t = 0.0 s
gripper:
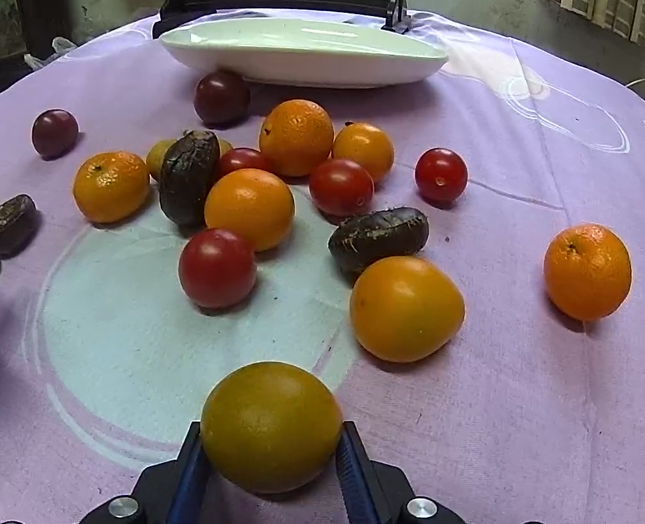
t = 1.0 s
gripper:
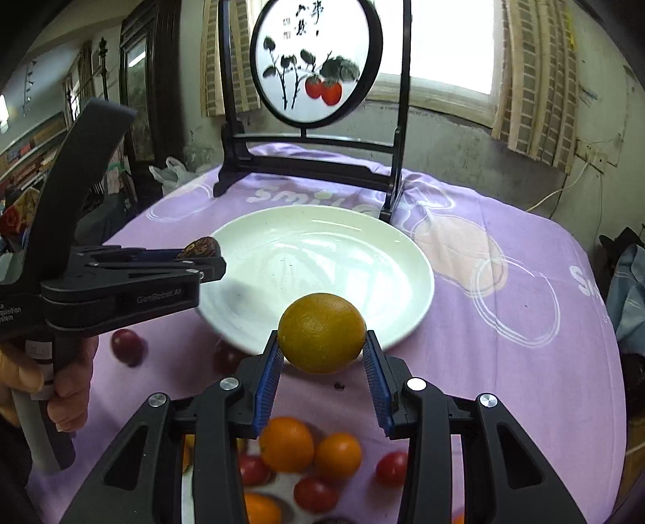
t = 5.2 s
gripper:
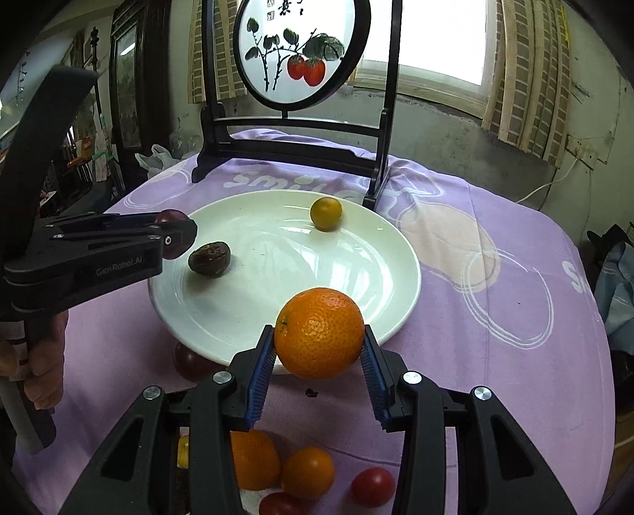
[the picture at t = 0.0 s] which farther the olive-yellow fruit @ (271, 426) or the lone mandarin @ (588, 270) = lone mandarin
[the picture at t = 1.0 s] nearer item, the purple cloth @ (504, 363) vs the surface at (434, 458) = surface at (434, 458)
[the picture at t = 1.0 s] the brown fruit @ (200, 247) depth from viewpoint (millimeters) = 187
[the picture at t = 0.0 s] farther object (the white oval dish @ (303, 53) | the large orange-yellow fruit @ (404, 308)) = white oval dish
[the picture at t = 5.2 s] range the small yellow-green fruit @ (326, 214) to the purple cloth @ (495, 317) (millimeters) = 223
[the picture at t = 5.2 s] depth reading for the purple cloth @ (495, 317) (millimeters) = 204
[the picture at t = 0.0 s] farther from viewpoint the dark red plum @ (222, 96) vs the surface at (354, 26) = surface at (354, 26)
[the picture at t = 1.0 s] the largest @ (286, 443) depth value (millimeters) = 131
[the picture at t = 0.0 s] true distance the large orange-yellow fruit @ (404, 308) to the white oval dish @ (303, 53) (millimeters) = 184
